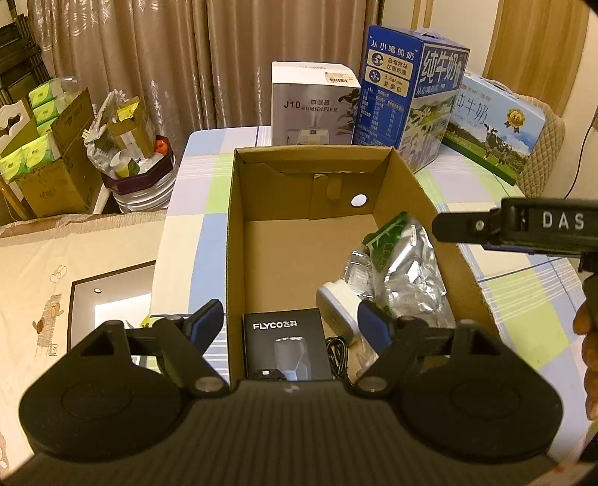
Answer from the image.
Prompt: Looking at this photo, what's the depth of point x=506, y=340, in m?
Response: about 0.295m

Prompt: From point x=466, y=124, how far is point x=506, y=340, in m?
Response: about 0.511m

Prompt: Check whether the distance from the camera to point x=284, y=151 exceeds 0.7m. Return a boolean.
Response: false

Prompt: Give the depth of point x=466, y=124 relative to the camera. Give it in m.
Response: about 0.549m

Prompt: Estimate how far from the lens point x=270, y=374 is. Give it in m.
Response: about 0.226m

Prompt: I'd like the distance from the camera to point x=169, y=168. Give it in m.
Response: about 0.975m

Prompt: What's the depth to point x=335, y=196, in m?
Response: about 0.394m

